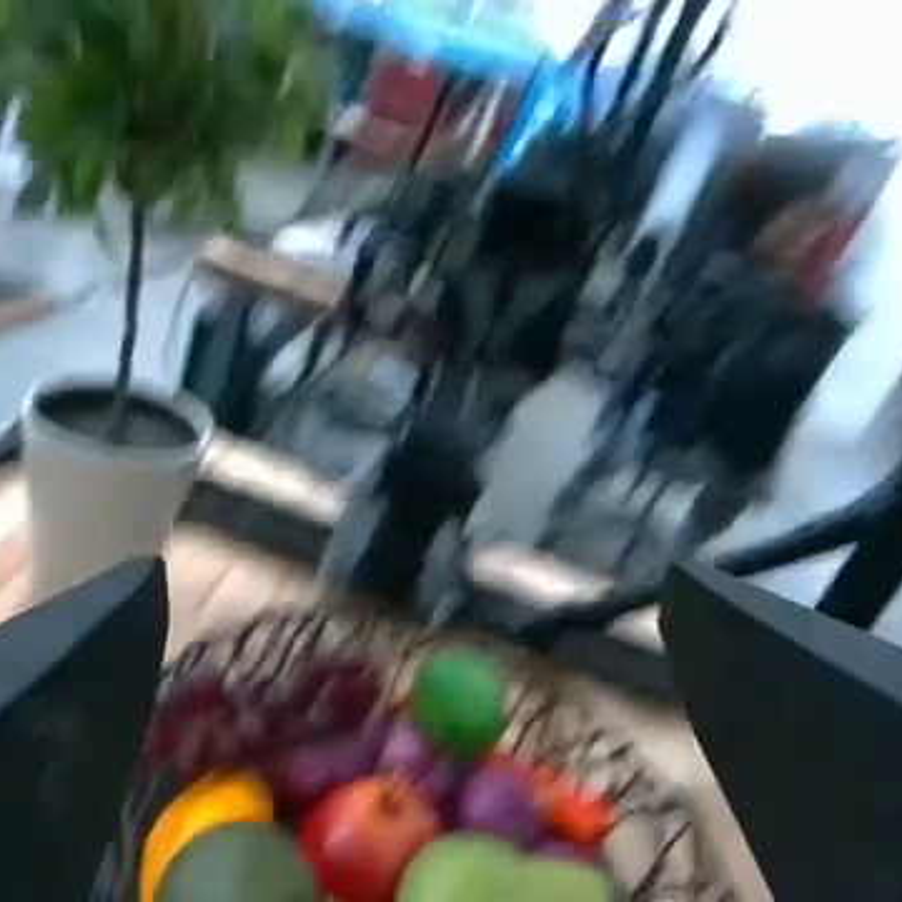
### If you sort the lime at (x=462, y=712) and the potted plant by x ascending, which is at index 0, the potted plant or the lime?
the potted plant

### A tray lid slides in from the camera's right side. Which is hidden first: the potted plant or the lime?
the lime

### Discarding the one that sits lower in the picture, which of the lime or the potted plant is kept?
the potted plant

### Discarding the one that sits higher in the picture, which of the lime or the potted plant is kept?
the lime

